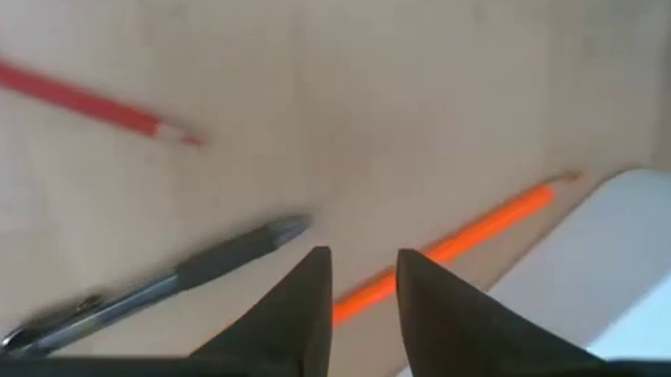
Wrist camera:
Query: Would the point at (200,223) be more than 30 centimeters from the camera in this shot? Write 1 for yes and 0 for no.
Result: 0
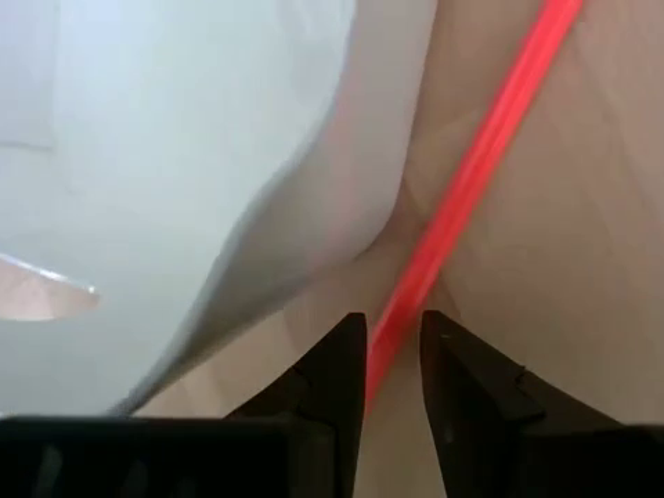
Query: Would the point at (2,147) be more than 40 centimeters from the camera in this shot? Write 1 for yes and 0 for no.
Result: 0
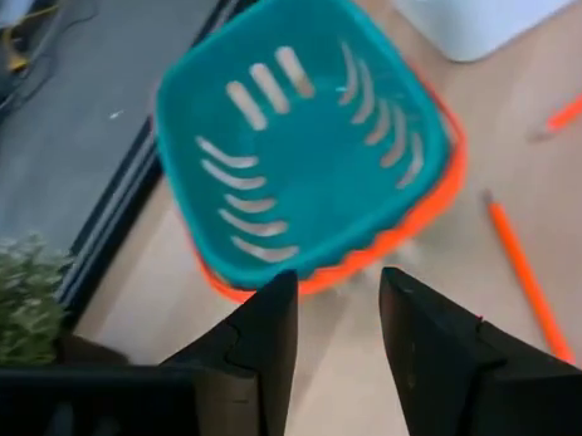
Query: Would the point at (268,39) be more than 82 centimeters from the camera in this shot? Write 1 for yes and 0 for no.
Result: 0
